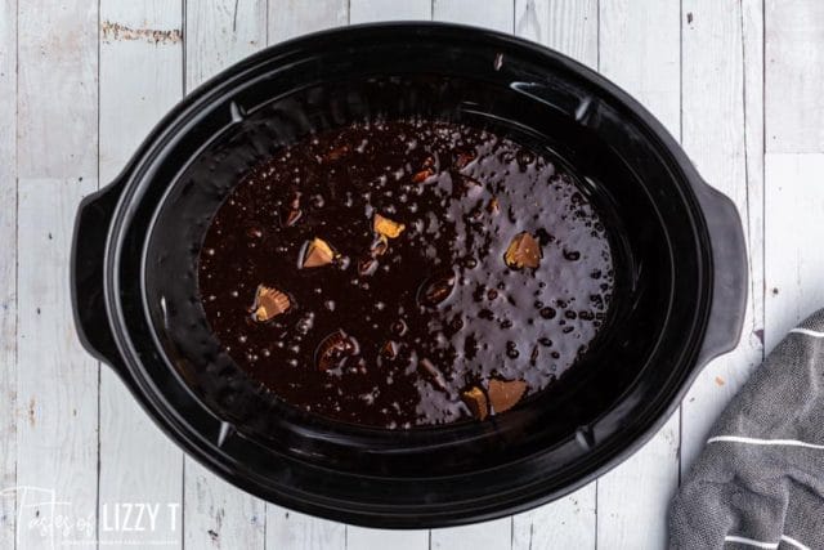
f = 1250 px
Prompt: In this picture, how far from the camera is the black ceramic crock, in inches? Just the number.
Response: 30

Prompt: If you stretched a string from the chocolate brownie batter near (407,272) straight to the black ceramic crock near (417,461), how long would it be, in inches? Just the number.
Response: 5

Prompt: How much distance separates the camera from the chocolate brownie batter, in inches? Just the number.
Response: 30

